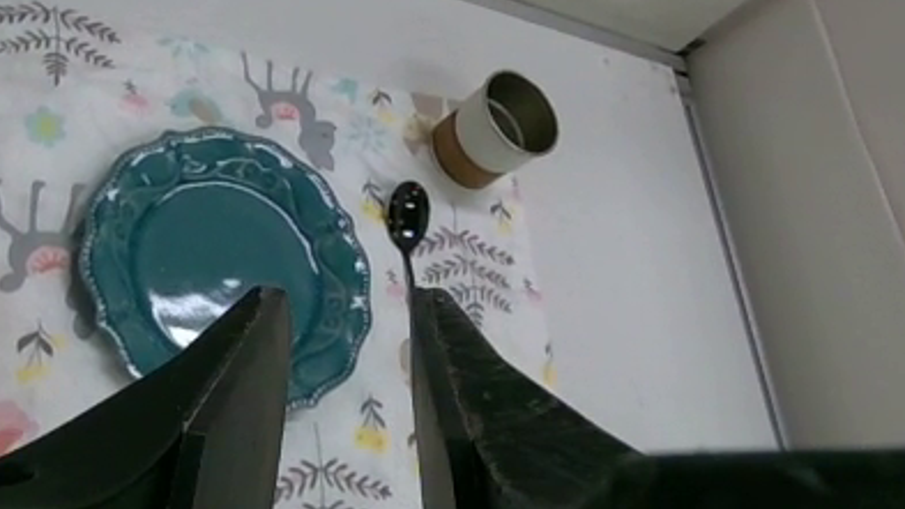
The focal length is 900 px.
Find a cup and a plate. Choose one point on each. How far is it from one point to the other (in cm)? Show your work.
Cup: at (493, 127), depth ≈ 69.5 cm
Plate: at (224, 263), depth ≈ 60.1 cm
Gap in the image plane ≈ 21.5 cm
Depth gap = 69.5 - 60.1 = 9.4 cm
Distance = sqrt(gap in the image plane^2 + depth gap^2) = sqrt(21.5^2 + 9.4^2) = 23.5 cm
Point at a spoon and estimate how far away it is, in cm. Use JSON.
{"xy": [413, 217], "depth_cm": 70.4}
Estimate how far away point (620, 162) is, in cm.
89.9
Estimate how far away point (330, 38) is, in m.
0.748
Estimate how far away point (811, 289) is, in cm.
91.7
